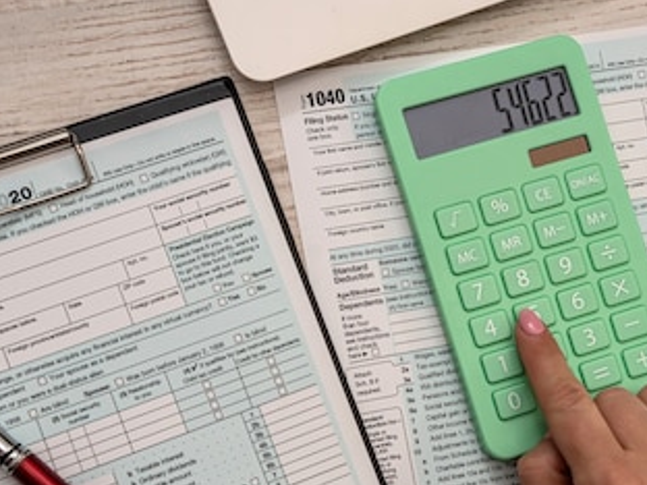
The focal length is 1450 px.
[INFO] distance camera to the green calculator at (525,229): 24 inches
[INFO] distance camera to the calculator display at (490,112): 24 inches
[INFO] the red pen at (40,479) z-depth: 23 inches
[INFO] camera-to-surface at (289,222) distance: 24 inches
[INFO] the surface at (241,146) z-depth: 24 inches
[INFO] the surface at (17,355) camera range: 23 inches
